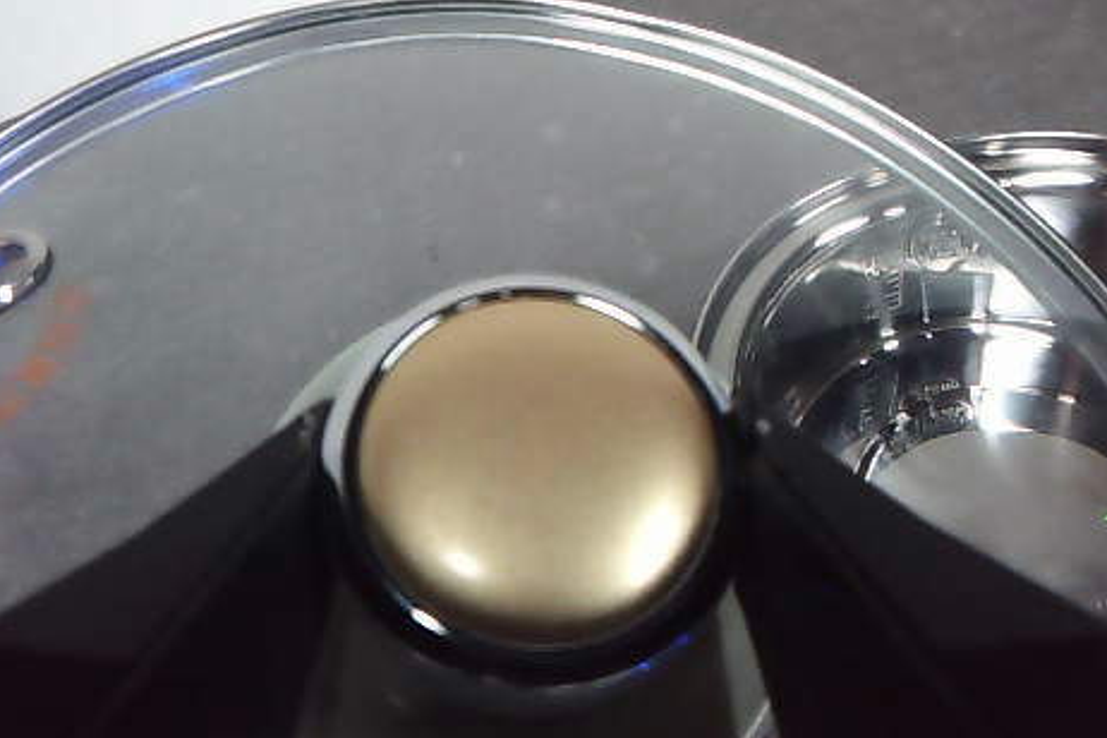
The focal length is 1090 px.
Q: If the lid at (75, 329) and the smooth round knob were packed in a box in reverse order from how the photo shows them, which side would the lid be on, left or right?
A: right
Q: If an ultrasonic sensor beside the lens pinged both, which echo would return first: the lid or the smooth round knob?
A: the smooth round knob
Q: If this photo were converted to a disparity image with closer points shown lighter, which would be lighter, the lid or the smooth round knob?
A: the smooth round knob
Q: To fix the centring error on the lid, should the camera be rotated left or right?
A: left
